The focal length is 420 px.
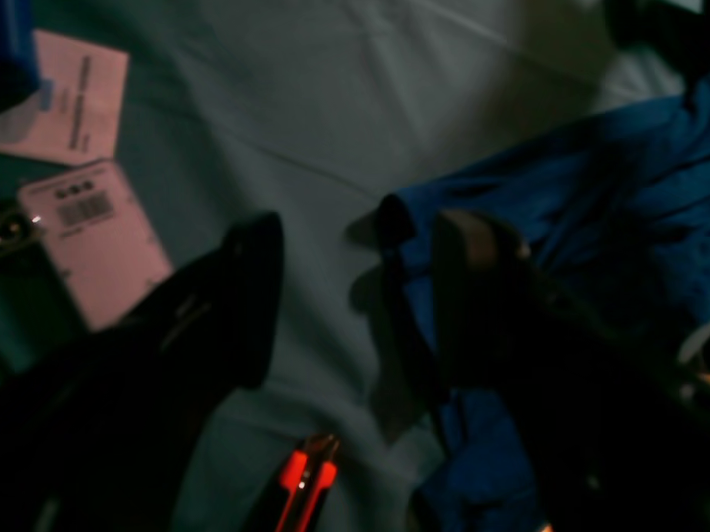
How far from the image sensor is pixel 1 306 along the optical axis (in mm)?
211

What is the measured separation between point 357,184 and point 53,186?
17.1 centimetres

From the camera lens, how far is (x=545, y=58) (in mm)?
365

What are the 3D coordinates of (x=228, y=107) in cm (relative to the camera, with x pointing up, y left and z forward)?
(9.8, 7.8, 26.1)

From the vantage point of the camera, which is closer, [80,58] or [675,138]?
[80,58]

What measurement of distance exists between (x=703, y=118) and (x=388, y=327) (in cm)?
41.4

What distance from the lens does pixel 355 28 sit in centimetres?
30.1

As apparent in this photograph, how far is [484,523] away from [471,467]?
0.041 meters

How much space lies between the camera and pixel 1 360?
21.0 centimetres

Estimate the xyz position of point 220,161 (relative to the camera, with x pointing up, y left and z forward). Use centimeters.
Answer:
(6.3, 8.1, 25.7)

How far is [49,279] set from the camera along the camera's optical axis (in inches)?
8.63

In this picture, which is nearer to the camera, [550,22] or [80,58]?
[80,58]

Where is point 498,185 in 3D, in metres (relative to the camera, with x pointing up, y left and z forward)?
(0.062, -0.111, 0.322)

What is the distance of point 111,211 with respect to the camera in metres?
0.220

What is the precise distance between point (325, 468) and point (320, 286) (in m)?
0.113

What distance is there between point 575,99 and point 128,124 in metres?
0.361

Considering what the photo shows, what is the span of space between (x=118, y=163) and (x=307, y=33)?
150mm

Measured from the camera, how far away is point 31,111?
0.222 m

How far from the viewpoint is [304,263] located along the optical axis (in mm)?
271

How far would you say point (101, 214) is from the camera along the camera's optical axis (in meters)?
0.217
